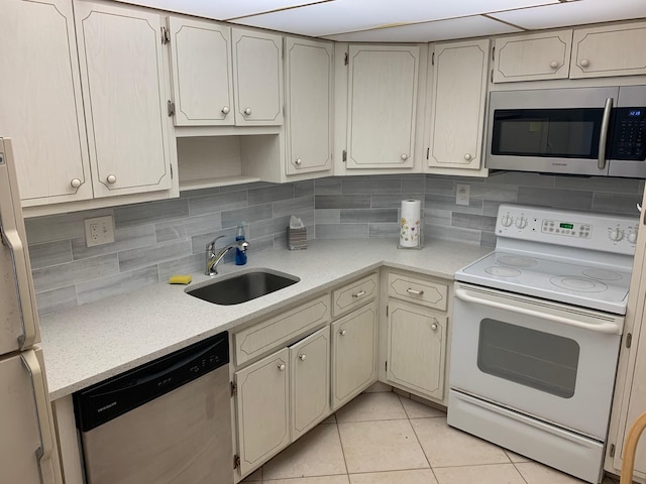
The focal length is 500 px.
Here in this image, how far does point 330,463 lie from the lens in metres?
2.41

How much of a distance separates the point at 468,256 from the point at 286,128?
1.21m

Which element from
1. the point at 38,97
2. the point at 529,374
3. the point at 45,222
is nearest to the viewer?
the point at 38,97

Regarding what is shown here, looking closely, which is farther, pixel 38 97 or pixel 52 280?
pixel 52 280

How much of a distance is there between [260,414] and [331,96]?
5.26 ft

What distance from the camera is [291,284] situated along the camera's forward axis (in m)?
2.45

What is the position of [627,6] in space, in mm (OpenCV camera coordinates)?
(1112, -861, 1846)

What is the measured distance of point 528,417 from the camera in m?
2.37

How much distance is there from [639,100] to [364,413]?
2.01 metres

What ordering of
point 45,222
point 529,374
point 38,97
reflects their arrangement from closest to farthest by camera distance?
1. point 38,97
2. point 45,222
3. point 529,374

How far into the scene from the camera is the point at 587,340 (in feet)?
6.92

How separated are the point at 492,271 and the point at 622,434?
33.8 inches

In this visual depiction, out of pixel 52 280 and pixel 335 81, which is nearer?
pixel 52 280

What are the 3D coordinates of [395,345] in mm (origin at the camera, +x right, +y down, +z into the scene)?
(400, 573, 2797)

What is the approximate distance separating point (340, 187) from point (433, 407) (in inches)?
55.0

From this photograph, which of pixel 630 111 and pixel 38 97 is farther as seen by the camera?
pixel 630 111

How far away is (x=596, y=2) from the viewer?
1.78m

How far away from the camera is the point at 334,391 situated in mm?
2588

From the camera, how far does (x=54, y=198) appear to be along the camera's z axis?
1634 mm

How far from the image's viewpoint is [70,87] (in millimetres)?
1614

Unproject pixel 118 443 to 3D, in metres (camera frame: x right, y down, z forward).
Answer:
(-0.65, 0.64, 1.60)

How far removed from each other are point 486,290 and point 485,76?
3.44ft

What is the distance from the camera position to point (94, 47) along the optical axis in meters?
1.66
